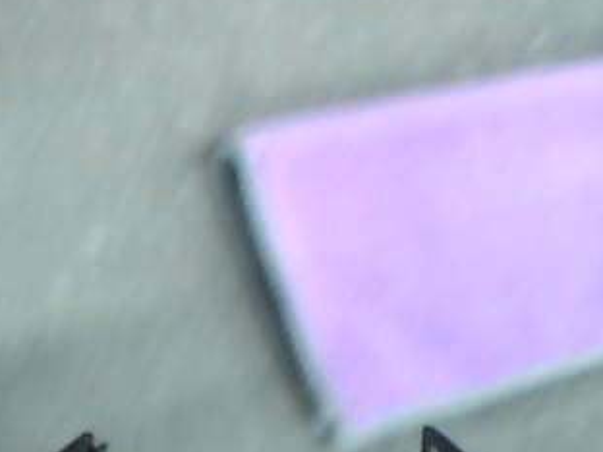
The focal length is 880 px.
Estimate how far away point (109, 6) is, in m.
0.362
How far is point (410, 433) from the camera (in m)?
0.320
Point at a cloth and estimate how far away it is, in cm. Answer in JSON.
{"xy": [515, 232], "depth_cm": 35.4}
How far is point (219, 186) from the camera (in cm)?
34.1
